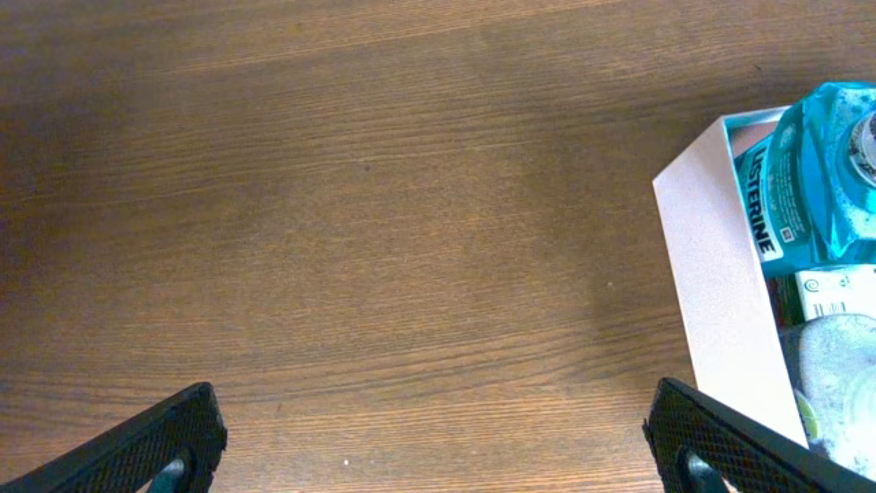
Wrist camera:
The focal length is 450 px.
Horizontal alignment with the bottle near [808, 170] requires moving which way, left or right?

right

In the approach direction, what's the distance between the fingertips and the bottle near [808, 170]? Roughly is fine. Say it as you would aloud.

one hundred five millimetres

